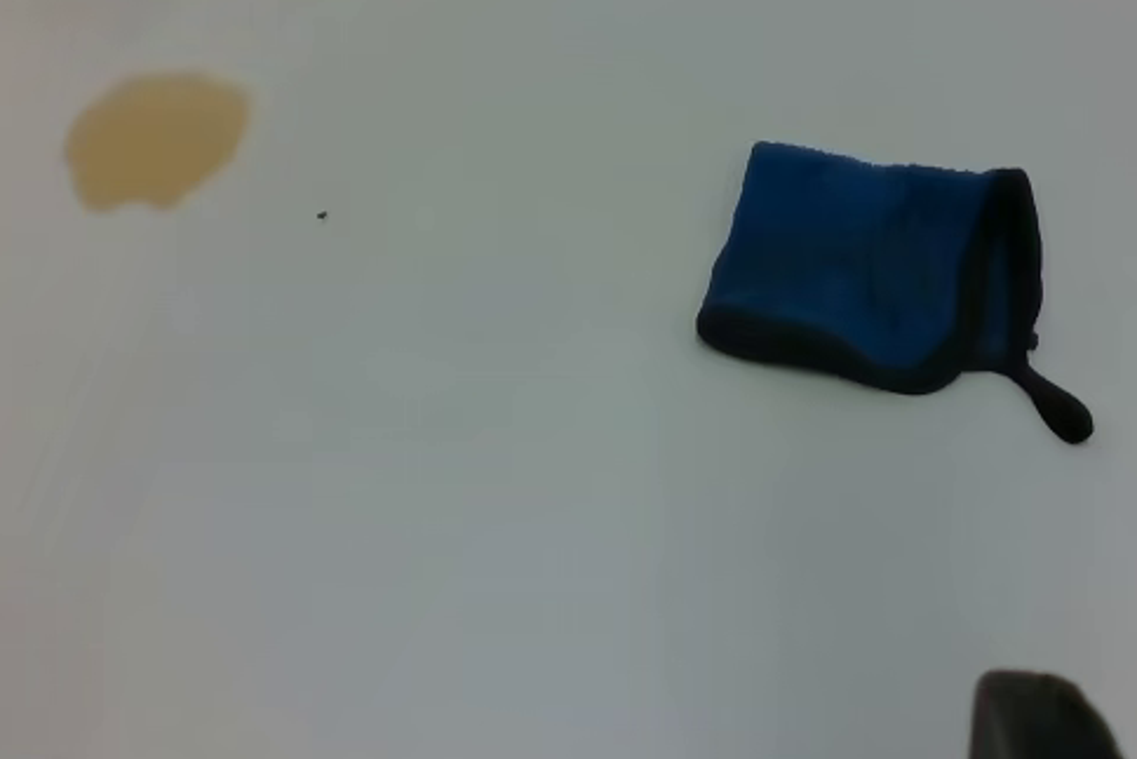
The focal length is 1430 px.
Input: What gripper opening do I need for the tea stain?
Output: 7 cm.
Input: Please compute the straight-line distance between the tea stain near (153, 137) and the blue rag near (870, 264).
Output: 31 cm.
